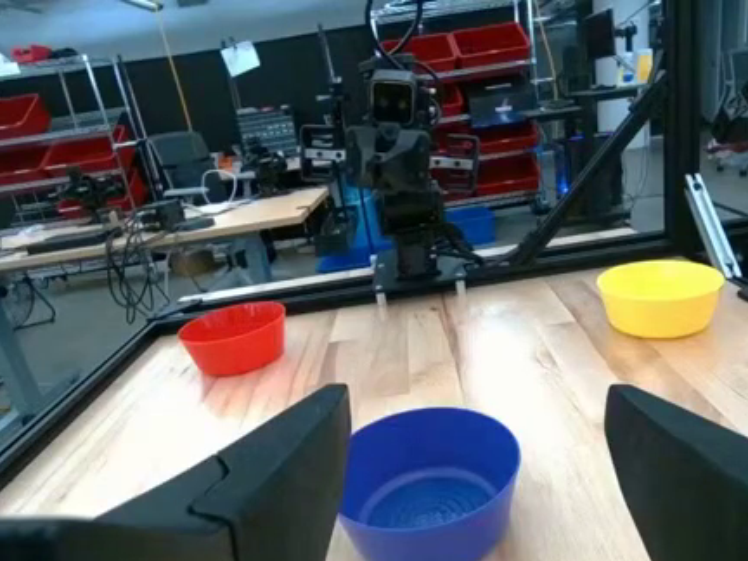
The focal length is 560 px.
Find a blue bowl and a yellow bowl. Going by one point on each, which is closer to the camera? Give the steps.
Blue bowl: at (432, 470), depth ≈ 38.8 cm
Yellow bowl: at (662, 310), depth ≈ 52.1 cm
Depths: 38.8 < 52.1
Closer to the camera: blue bowl
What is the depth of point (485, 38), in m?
3.697
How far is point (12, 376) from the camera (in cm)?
243.4
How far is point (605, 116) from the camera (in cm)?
385.1
